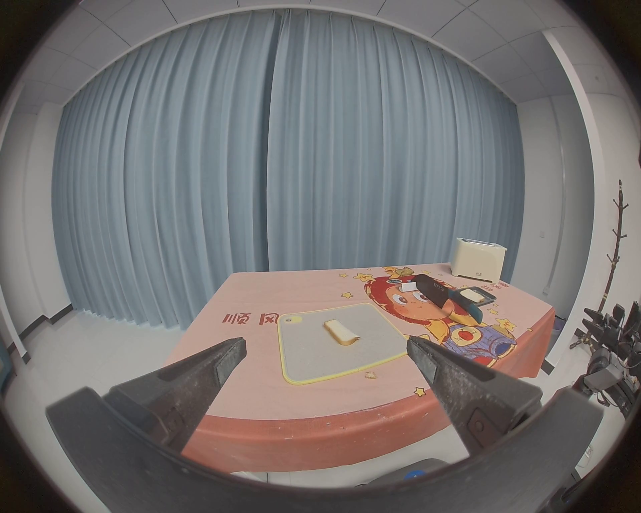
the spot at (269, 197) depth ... 1044 millimeters
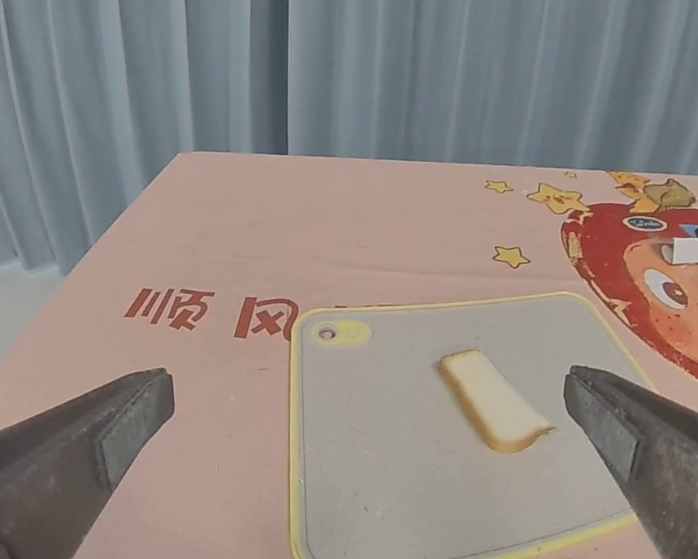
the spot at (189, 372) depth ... 293 millimeters
